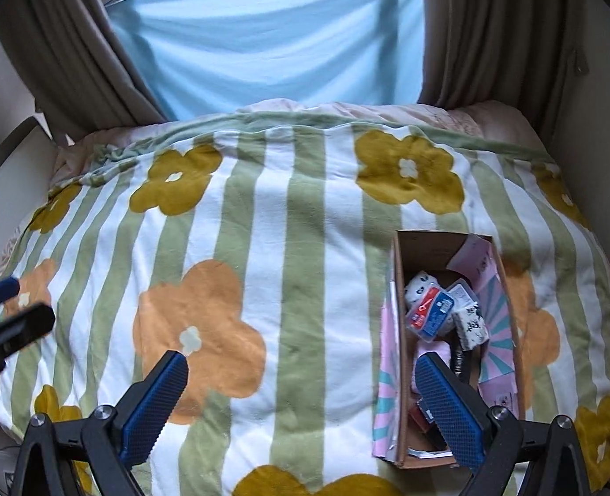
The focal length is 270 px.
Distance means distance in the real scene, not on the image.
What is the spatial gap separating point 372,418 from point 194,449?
10.45 inches

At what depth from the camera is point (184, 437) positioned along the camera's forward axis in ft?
0.982

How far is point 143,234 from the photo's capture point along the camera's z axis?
20.60 inches

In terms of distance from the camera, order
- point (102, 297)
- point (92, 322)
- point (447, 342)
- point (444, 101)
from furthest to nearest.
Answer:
point (444, 101)
point (102, 297)
point (92, 322)
point (447, 342)

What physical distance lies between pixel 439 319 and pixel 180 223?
0.520m

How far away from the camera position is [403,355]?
273mm

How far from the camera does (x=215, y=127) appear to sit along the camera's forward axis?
0.696 m

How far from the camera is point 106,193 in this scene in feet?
2.201

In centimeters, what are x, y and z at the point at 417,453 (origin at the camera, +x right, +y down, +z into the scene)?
(13.7, 23.7, 22.8)

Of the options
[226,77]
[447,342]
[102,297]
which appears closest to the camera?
[447,342]

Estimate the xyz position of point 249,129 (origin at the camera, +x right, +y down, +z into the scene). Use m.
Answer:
(-0.148, -0.325, 0.675)

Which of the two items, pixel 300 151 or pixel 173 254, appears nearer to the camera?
pixel 173 254

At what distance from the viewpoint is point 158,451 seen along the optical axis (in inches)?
10.94

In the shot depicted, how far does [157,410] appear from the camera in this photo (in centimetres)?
7.4

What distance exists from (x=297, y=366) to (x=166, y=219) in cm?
41.7

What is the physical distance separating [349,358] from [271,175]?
40.4 cm

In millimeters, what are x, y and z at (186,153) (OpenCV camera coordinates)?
(-328, -272, 678)

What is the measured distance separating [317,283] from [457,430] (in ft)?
1.264

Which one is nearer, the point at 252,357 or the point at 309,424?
the point at 309,424

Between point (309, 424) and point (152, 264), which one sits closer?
point (309, 424)

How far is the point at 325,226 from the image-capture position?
19.45 inches

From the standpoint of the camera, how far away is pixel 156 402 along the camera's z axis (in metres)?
0.074

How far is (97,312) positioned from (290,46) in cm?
102.6
